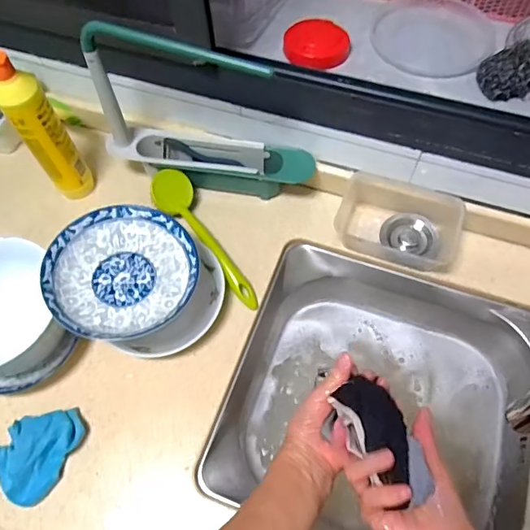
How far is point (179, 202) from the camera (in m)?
0.653
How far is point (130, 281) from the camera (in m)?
0.560
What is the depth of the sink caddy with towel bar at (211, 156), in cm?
65.6
